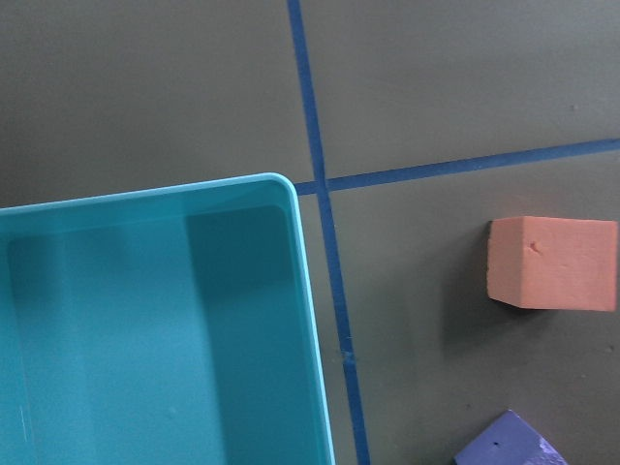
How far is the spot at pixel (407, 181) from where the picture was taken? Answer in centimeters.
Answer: 34.1cm
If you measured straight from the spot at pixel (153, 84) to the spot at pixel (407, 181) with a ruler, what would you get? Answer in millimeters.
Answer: 204mm
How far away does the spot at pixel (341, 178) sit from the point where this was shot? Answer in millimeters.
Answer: 340mm
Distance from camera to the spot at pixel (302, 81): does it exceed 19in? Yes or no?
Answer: no
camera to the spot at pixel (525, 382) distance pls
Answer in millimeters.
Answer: 343mm
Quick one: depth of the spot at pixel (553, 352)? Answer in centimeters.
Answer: 34.3cm
